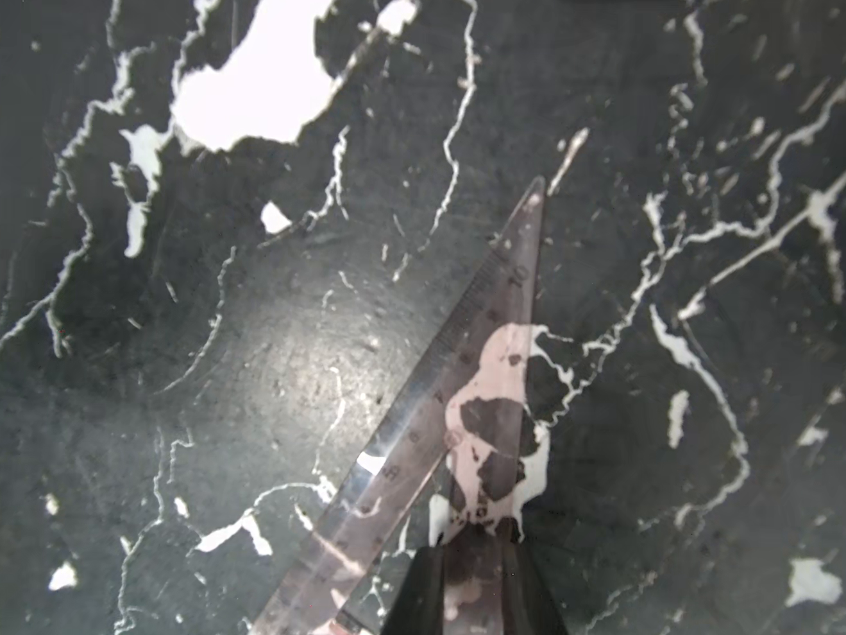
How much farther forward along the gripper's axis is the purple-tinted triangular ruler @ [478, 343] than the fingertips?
16 mm

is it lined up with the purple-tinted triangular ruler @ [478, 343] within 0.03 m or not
Nope

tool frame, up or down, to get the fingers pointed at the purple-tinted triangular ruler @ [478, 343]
Up

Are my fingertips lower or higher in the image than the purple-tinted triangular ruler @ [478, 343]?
Lower

